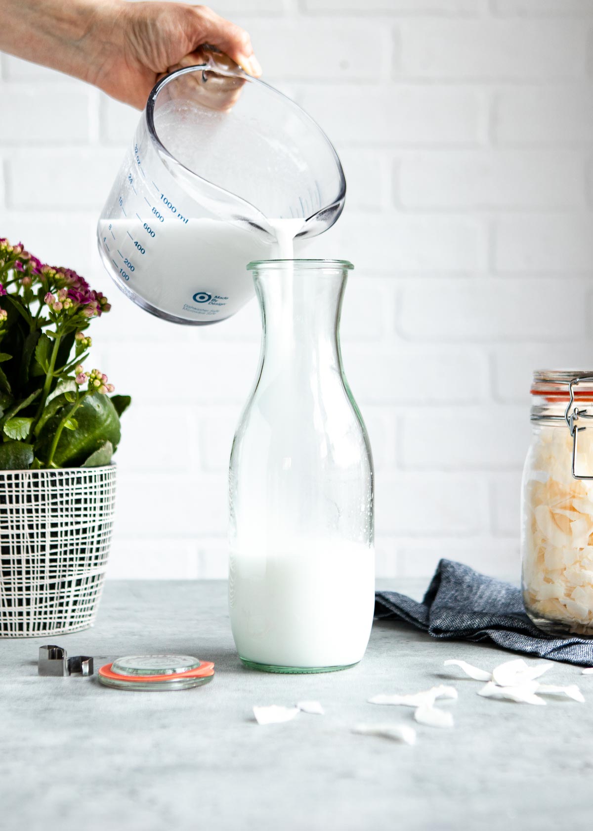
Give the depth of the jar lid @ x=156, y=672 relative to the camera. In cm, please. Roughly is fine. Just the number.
84
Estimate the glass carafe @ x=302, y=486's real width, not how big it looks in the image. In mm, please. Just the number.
84
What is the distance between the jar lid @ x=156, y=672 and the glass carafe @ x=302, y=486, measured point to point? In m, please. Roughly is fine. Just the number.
0.14
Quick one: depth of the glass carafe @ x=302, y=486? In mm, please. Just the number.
845
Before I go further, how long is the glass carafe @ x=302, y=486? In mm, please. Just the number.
240
